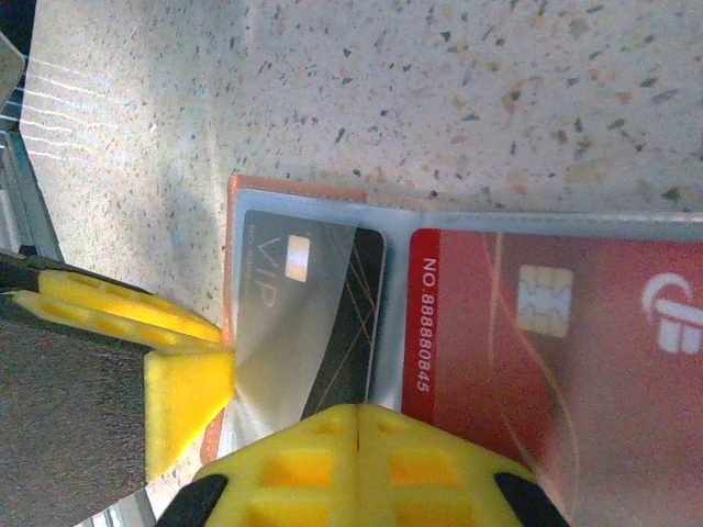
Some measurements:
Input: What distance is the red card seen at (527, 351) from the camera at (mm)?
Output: About 72mm.
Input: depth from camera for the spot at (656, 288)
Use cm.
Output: 6.2cm.
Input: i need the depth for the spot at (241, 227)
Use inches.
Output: I'd say 4.9in.
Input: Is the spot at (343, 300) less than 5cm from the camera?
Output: no
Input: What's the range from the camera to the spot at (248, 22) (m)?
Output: Depth: 0.148m.
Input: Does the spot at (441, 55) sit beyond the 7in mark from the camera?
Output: no
